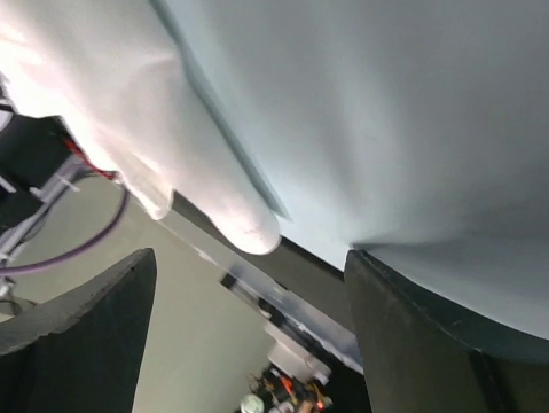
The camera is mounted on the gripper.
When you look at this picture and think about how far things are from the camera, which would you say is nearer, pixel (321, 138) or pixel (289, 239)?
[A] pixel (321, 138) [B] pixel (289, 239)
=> A
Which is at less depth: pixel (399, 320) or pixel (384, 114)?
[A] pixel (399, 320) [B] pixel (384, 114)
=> B
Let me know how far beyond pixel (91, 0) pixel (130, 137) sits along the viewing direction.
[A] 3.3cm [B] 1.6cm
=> A
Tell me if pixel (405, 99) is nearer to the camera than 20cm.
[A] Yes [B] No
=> A
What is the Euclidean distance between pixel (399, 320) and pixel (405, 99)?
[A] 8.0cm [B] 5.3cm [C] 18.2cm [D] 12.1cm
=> B
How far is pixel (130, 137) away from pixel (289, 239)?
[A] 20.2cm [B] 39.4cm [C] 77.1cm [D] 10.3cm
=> D
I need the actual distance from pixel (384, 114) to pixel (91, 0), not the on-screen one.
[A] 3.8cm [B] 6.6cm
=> B
